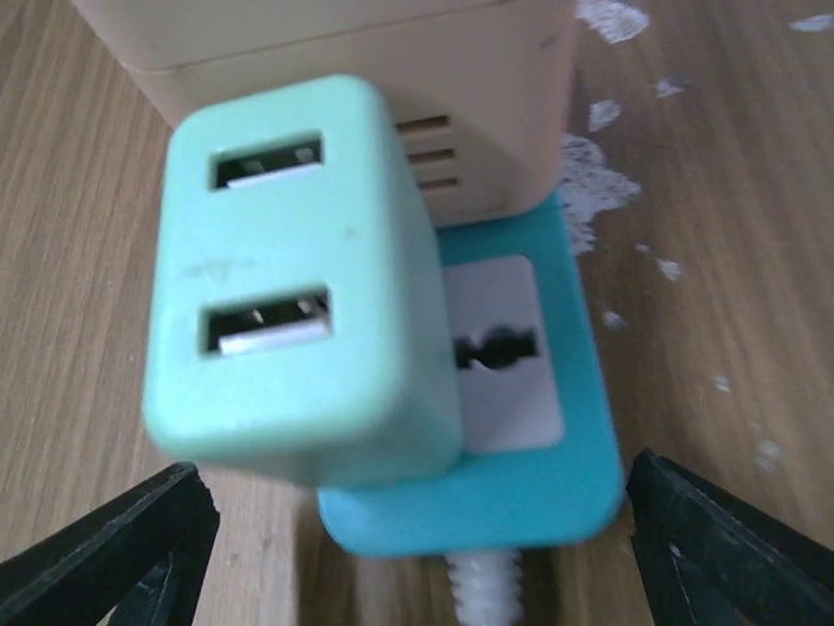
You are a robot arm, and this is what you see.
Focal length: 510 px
**Question:** Seen from the reverse side of a transparent slide of this photo, which side of the plug seen at [302, 357] is the white power strip seen at [511, 403] on: right or left? Format: JSON
**Answer:** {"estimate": "left"}

**Question:** After rotating the image 360 degrees, does the plug seen at [302, 357] appear to the left of the white power strip seen at [511, 403]? Format: JSON
**Answer:** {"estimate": "yes"}

